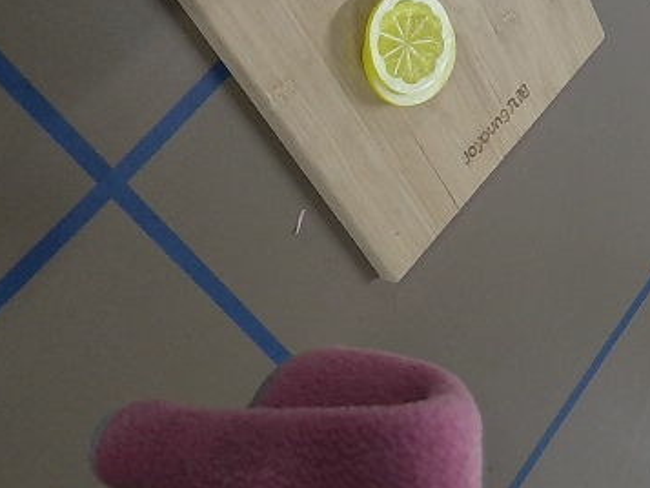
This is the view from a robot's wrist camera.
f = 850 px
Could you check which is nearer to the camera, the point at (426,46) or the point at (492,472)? The point at (426,46) sits closer.
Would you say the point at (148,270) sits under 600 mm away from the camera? yes
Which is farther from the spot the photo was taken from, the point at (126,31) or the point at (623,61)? The point at (623,61) is more distant.
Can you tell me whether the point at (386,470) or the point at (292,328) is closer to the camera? The point at (386,470), I think.
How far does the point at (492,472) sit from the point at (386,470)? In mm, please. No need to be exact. Somewhere around 496 mm.
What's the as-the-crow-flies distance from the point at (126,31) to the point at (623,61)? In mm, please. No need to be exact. Roughly 389 mm.
